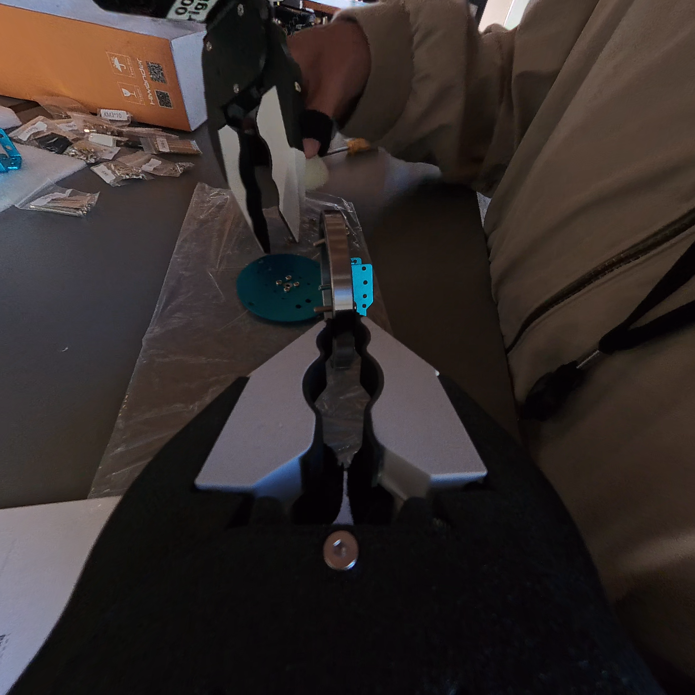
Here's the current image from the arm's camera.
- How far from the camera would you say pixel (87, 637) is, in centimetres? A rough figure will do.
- Approximately 4 centimetres.
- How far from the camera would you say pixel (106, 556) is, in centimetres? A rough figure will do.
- Approximately 5 centimetres.
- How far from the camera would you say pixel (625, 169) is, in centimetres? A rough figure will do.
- Approximately 15 centimetres.
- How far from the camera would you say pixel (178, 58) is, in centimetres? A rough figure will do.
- Approximately 34 centimetres.
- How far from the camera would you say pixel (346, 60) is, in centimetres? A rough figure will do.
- Approximately 25 centimetres.
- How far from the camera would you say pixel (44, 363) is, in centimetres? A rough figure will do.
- Approximately 17 centimetres.
